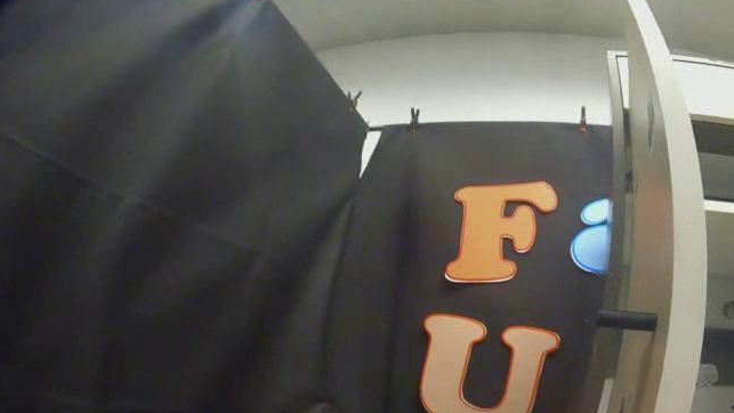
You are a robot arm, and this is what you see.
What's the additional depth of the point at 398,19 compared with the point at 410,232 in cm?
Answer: 73.1 centimetres.
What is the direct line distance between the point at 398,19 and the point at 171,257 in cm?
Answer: 171.4 centimetres.
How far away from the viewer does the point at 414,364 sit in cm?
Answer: 80.4 centimetres.
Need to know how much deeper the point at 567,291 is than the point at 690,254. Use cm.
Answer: 59.7 centimetres.
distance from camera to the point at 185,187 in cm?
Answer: 54.9 centimetres.
